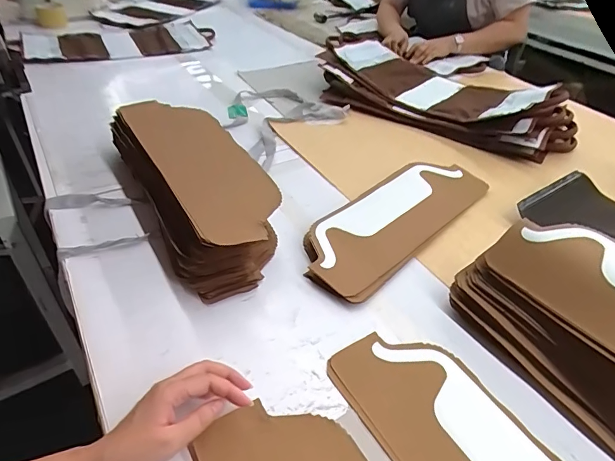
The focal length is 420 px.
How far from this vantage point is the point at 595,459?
0.42m

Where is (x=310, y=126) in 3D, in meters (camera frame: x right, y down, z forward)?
(0.007, -0.235, 0.947)

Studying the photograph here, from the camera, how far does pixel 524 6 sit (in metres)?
1.25

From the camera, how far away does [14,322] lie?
111.0 cm

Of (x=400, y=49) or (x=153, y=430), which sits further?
(x=400, y=49)

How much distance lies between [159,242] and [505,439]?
492 mm

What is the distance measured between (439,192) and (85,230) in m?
0.58

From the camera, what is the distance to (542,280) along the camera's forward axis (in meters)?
0.49

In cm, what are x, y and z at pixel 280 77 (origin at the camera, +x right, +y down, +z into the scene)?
(-7.5, -42.0, 114.3)

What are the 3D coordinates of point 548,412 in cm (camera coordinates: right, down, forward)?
(26.0, 19.7, 45.1)

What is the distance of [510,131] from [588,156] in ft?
0.63

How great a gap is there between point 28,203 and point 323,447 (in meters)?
1.47

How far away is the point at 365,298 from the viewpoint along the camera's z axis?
557mm

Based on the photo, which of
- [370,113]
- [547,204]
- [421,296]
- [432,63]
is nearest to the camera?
[421,296]

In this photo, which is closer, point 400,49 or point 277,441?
point 277,441

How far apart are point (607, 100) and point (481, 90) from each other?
4.853ft

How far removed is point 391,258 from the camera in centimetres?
61.3

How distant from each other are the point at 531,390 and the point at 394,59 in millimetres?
921

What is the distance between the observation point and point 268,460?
402 mm

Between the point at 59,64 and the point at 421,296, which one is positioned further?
the point at 59,64

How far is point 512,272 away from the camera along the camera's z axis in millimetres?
509

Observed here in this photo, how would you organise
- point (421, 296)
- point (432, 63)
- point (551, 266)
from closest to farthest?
point (551, 266) → point (421, 296) → point (432, 63)

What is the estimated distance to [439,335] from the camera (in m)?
0.52
